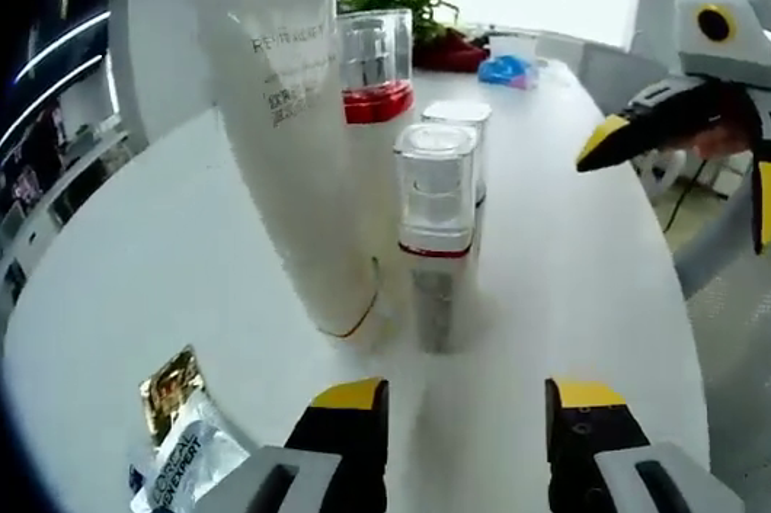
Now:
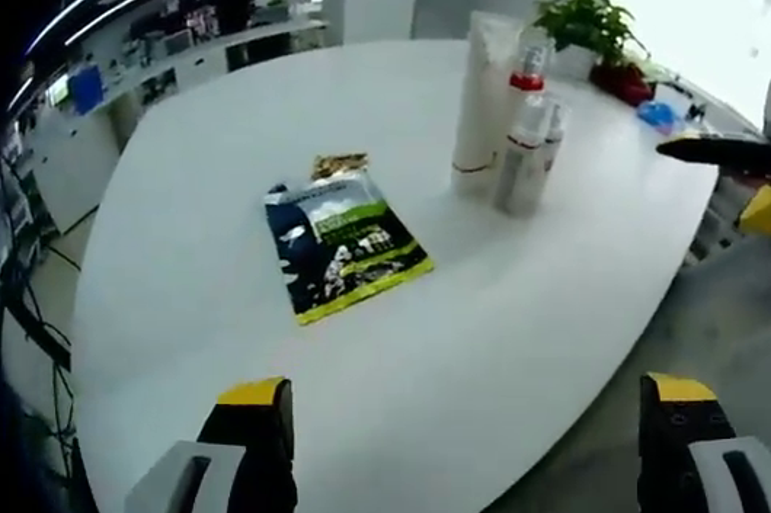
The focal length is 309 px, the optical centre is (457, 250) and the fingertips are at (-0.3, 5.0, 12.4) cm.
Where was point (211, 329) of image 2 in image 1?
out of view
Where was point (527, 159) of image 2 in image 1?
[459, 275]
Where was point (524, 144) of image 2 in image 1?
[443, 253]
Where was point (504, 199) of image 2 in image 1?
[437, 341]
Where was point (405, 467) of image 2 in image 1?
out of view
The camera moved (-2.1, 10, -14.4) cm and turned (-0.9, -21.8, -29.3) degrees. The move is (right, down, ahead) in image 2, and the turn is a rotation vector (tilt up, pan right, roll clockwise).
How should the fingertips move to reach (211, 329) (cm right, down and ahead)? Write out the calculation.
Match in image 1: out of view, so can't triangulate
Depth by eye ≈ 17.6 cm
Right of the camera ≈ -19.0 cm
Down from the camera ≈ 6.1 cm
Offset = (right, down, depth) − fingertips = (-19.0, 6.1, 17.6) − (-0.3, 5.0, 12.4) = (-18.7, 1.1, 5.2) cm
Between the fingers? no
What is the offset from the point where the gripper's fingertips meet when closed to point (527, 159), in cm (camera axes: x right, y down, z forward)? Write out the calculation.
Match in image 1: (459, 275)
Lens distortion: small
Without the rotation = (459, 275) rotated by (0.9, 21.8, 29.3) degrees = (565, 301)
Disparity in y = 301 − 159 = 142 px
Pixels from centre = 301 − 250 = 51 px
Depth = (focal length × move down − pixels from centre × move ahead) ÷ disparity = (309 × 10 − 51 × (-14.4)) ÷ 142 = (3090 − (-734.4)) ÷ 142 = 3824.4 ÷ 142 = 26.9 cm
Right of the camera ≈ 6.4 cm
Down from the camera ≈ -8.4 cm
Offset = (right, down, depth) − fingertips = (6.4, -8.4, 26.9) − (-0.3, 5.0, 12.4) = (6.7, -13.4, 14.5) cm
Between the fingers? no
